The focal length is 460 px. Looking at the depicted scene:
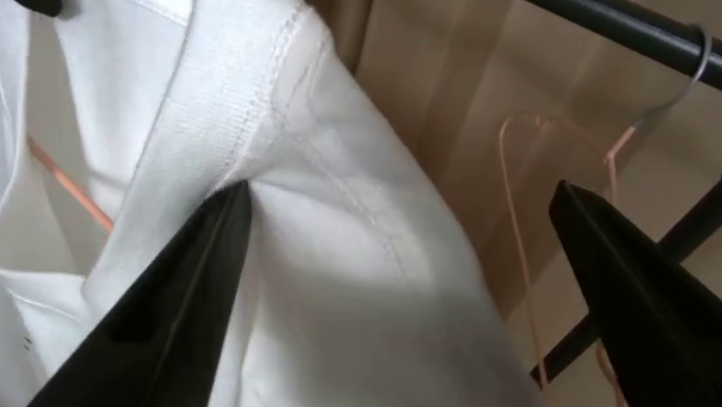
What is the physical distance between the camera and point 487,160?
2.190 ft

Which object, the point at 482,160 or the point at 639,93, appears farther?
the point at 482,160

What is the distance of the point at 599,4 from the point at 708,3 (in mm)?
243

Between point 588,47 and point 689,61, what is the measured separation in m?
0.279

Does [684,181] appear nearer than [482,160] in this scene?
Yes

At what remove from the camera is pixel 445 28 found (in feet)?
2.004

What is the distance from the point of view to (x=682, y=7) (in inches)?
16.75

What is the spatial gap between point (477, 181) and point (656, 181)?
24.6 centimetres

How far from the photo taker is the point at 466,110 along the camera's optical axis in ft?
2.059

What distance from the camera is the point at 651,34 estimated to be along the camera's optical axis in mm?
254

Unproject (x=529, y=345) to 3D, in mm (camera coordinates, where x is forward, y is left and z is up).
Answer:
(793, -304, -257)

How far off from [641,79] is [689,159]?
0.105 metres

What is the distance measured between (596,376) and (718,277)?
0.897ft

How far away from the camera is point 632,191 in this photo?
54.2cm

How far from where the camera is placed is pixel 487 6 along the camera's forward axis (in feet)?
1.776

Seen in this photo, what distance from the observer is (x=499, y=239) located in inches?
29.01

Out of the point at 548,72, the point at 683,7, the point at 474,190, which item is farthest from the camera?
the point at 474,190

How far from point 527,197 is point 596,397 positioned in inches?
14.50

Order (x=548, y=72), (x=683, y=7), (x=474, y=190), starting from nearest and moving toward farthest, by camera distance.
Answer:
(x=683, y=7) → (x=548, y=72) → (x=474, y=190)

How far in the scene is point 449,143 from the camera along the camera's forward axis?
674 millimetres

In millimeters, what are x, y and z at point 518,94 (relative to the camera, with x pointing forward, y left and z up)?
(580, -203, 140)

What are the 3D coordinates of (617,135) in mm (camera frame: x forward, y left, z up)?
(530, -307, 81)

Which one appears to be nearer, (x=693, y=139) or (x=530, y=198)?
(x=693, y=139)
